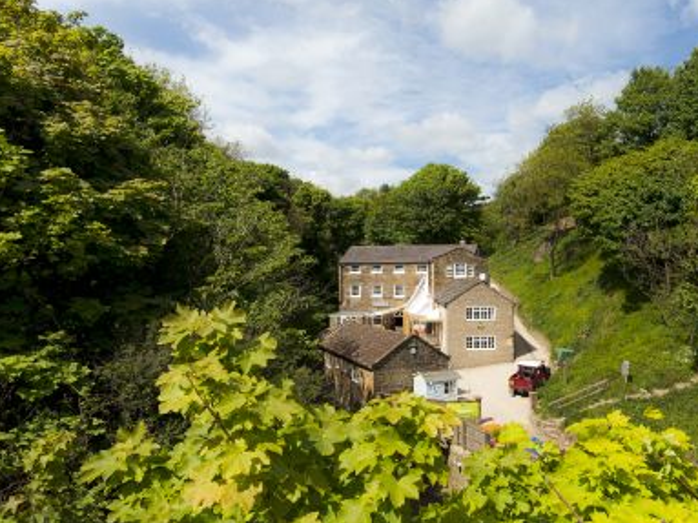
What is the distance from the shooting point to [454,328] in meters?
30.6

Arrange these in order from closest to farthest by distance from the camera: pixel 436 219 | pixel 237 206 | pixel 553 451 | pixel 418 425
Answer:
pixel 418 425 → pixel 553 451 → pixel 237 206 → pixel 436 219

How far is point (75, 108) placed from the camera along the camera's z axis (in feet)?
44.2

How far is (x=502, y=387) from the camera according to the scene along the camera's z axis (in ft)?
84.3

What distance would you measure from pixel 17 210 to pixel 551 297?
115ft

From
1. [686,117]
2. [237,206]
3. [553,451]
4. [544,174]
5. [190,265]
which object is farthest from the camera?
[544,174]

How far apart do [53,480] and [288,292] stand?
1582 cm

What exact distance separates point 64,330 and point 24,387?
136cm

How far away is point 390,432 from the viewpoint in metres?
3.18

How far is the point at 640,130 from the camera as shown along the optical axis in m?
37.2

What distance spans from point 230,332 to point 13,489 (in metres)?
9.19

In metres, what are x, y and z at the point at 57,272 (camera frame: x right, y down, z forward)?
(-6.90, 0.27, 12.24)

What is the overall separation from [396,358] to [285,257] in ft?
26.1

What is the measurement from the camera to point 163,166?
62.7ft

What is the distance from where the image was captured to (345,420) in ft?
12.8

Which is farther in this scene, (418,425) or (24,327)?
(24,327)

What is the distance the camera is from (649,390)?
1900 cm

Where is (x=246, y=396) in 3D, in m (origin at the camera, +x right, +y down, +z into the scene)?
(-0.57, 0.79, 2.76)

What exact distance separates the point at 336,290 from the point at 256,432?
48.4 meters

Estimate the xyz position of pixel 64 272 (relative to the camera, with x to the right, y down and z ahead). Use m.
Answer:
(-6.44, 0.26, 11.68)

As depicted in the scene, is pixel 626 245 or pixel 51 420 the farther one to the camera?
pixel 626 245

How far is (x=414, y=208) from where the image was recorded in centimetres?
6062
